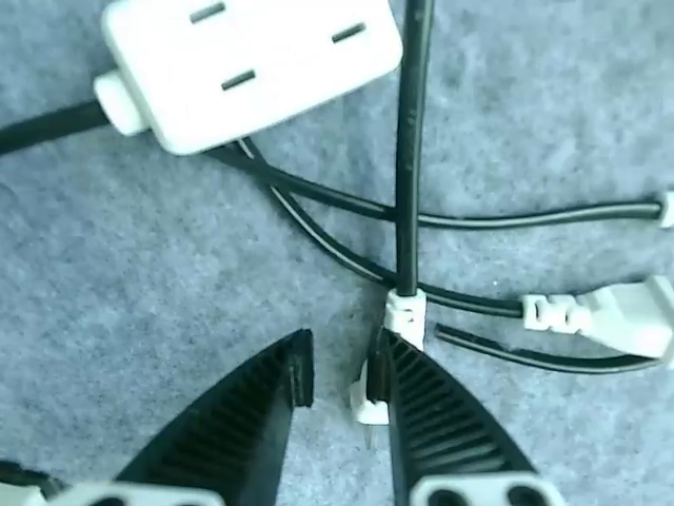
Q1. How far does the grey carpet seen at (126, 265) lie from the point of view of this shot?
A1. Around 12.4 centimeters.

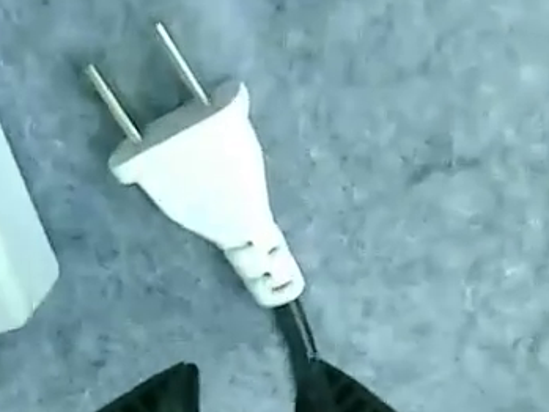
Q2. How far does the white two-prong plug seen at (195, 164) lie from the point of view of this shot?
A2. Around 11.4 centimeters.

